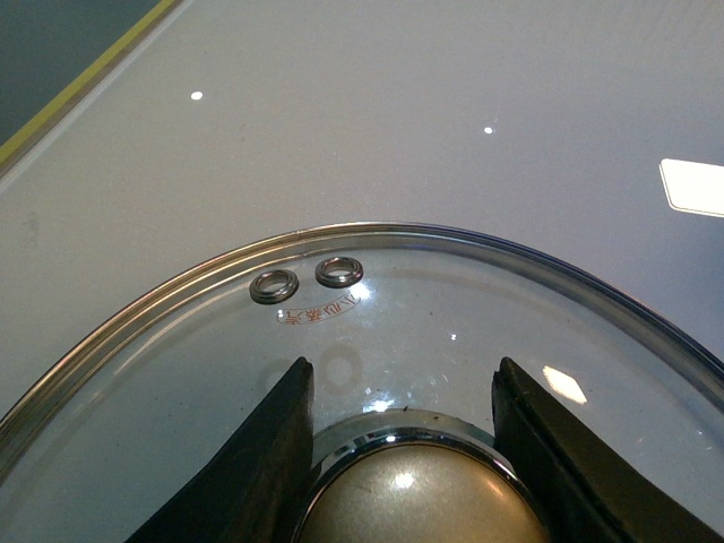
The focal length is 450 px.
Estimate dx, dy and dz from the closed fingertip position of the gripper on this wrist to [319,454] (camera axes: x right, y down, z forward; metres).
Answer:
(-0.016, 0.010, -0.022)

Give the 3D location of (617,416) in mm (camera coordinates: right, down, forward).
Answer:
(79, 43, 138)

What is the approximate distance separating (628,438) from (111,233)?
0.205 metres

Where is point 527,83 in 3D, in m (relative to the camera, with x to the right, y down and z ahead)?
(0.098, -0.115, 0.264)

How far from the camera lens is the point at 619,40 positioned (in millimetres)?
298

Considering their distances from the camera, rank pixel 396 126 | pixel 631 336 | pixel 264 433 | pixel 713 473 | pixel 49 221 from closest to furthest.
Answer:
1. pixel 264 433
2. pixel 713 473
3. pixel 631 336
4. pixel 49 221
5. pixel 396 126

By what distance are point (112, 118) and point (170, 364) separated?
16.4 centimetres

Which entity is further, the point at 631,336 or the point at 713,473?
the point at 631,336

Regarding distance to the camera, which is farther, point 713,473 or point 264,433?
point 713,473

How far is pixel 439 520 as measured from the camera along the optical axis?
0.070 metres

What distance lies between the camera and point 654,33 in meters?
0.304

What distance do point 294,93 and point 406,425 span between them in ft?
0.745

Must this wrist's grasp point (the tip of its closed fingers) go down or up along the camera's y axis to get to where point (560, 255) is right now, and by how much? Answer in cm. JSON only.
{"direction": "up", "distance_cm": 3.0}

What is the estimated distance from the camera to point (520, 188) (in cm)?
20.5

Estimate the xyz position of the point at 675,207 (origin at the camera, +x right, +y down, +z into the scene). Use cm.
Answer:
(13.9, -3.1, 19.7)

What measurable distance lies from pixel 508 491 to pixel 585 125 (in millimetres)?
223

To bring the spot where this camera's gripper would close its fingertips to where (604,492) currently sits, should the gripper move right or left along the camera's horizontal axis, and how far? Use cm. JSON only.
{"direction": "right", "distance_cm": 2.5}

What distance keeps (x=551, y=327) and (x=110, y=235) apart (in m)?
0.178

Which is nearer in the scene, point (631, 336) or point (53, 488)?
point (53, 488)

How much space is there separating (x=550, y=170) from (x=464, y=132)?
0.157ft

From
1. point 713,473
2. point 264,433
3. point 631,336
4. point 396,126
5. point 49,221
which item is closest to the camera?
point 264,433

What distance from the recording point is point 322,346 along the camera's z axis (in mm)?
157

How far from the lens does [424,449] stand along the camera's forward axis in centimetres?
7.6

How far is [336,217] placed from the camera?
192mm

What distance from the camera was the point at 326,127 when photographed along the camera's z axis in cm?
23.7

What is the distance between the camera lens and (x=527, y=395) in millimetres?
84

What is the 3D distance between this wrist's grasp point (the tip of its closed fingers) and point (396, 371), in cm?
5.1
